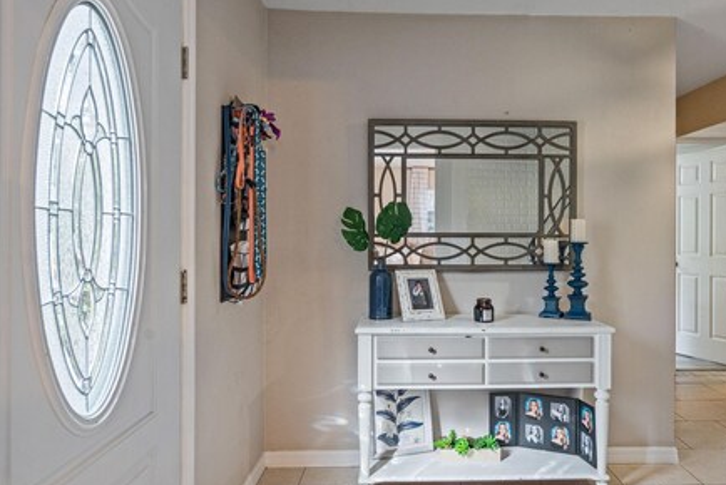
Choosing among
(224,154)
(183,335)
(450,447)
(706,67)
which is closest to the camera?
(183,335)

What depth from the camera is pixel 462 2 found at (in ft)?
8.76

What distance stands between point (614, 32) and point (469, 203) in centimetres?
128

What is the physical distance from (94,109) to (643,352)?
9.26 feet

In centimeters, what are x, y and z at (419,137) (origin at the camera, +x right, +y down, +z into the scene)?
(32, -58, 280)

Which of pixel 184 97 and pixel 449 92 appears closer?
pixel 184 97

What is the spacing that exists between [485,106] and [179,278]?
1863 mm

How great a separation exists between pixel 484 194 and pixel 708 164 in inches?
141

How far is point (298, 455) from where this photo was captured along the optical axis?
2.90m

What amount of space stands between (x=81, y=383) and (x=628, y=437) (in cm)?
273

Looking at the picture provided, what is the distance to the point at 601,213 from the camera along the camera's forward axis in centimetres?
278

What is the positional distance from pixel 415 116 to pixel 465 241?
751mm

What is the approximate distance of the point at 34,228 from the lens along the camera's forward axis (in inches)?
43.4

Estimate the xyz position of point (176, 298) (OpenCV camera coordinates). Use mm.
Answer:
(-612, 185, 1789)

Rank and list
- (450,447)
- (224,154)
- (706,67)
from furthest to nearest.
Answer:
(706,67) > (450,447) > (224,154)

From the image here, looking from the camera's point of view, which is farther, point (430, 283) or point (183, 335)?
point (430, 283)

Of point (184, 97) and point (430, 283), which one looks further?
point (430, 283)

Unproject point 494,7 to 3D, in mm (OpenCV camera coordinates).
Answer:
(718, -1277, 2710)

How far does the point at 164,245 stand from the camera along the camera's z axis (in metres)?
1.71

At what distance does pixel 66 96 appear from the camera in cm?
122

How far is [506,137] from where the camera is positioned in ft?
9.08

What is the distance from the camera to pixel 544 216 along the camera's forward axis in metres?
2.76

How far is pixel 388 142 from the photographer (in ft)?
9.21
